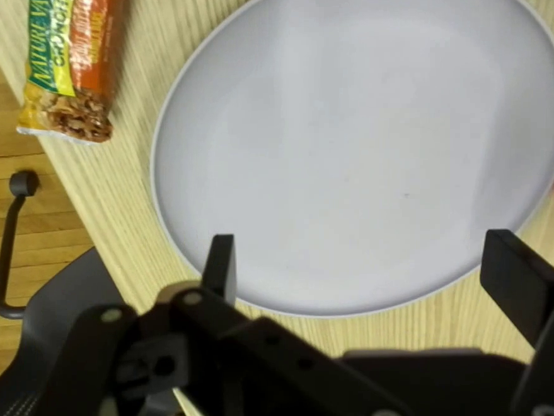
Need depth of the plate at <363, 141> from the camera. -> ~11.5 in
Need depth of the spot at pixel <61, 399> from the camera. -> ~3.3 in
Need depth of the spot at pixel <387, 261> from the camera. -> ~14.0 in
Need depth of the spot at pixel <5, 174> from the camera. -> ~45.2 in
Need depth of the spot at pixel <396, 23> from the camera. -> ~9.8 in
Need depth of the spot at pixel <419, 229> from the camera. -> ~13.4 in
